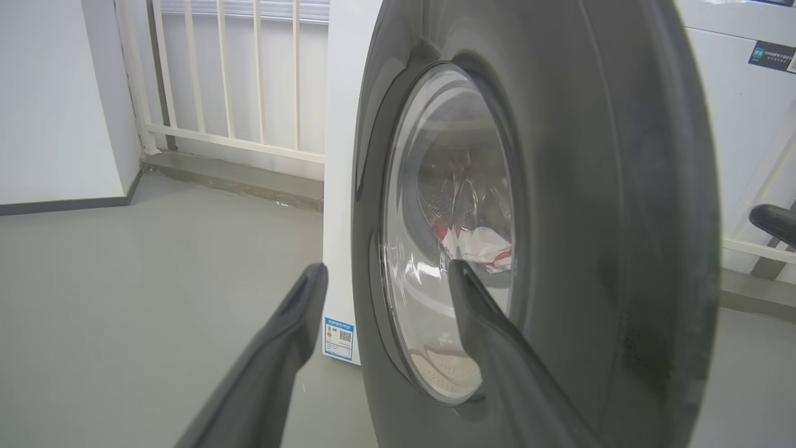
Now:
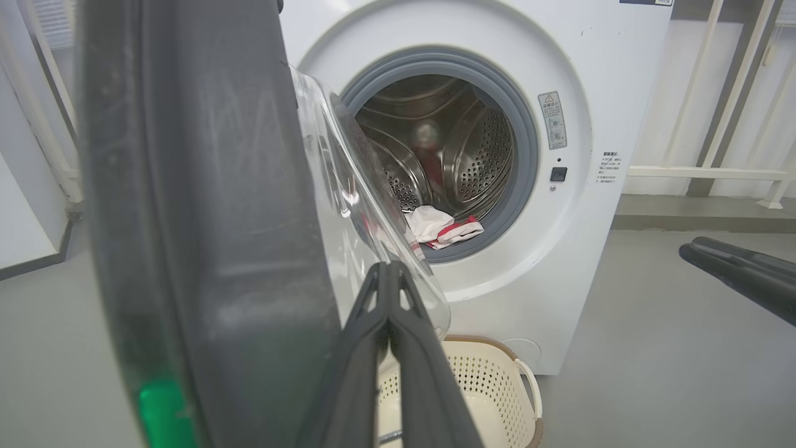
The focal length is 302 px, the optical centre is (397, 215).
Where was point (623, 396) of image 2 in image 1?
out of view
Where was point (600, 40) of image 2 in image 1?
[715, 99]
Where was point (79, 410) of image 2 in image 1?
[117, 346]
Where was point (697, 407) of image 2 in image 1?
out of view
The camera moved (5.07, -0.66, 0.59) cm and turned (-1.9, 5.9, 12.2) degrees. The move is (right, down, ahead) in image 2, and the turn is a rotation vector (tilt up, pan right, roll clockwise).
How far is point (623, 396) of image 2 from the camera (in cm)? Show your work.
Same point in image 1: out of view, so can't triangulate
Depth by eye ≈ 56.1 cm
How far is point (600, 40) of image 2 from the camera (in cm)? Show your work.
Same point in image 1: (715, 99)
Lens distortion: too large to triangulate
Depth by eye ≈ 34.2 cm
